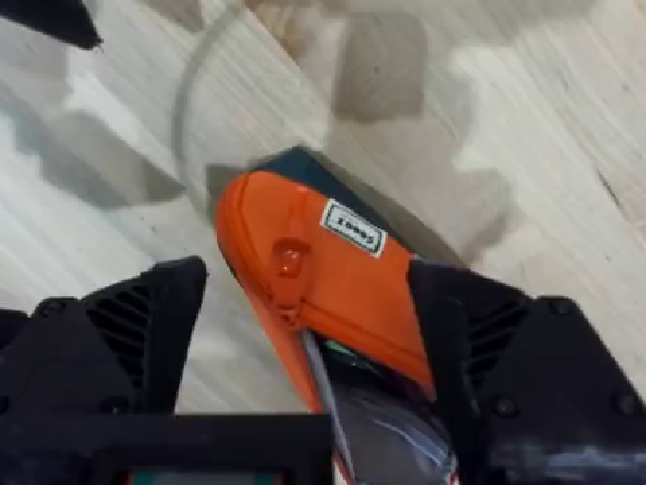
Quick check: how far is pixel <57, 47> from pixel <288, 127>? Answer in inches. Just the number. 5.5
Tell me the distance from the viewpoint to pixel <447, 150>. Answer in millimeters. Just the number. 287
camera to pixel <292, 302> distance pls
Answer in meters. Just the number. 0.218
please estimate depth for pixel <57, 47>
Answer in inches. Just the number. 10.7
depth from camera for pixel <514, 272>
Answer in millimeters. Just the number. 317
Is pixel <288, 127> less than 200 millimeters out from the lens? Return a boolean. false
